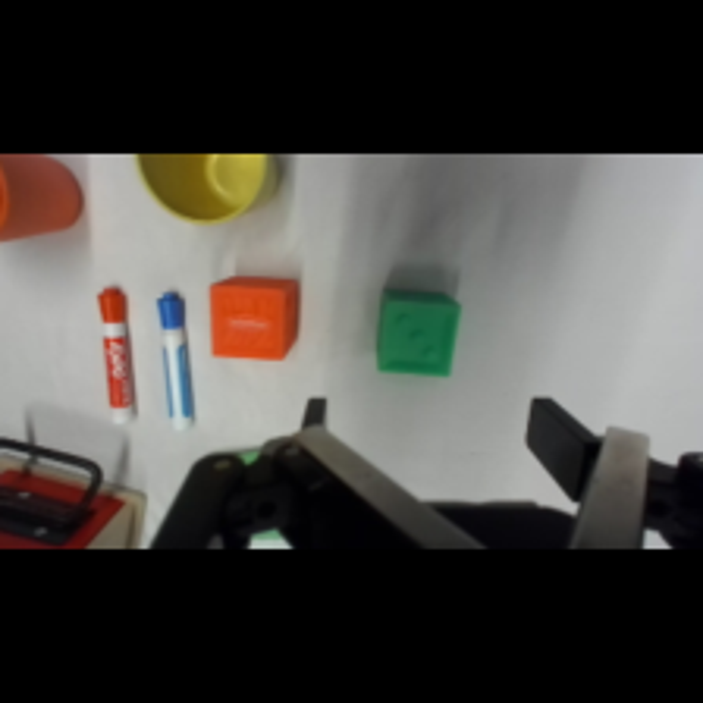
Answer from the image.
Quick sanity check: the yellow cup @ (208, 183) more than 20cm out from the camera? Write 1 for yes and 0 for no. 1
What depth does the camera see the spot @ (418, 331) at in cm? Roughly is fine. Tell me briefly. Depth: 27cm.
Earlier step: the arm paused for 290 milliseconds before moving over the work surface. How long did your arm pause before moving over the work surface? My arm paused for 290 milliseconds.
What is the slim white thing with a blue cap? It is a marker.
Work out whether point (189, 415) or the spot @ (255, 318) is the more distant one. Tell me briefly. It's point (189, 415).
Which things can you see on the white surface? I can see an orange block, a green block, two markers, a yellow cup, an orange cup-like object, and a red and cream object with a black wire handle.
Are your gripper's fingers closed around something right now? No, the gripper's fingers are open with nothing between them.
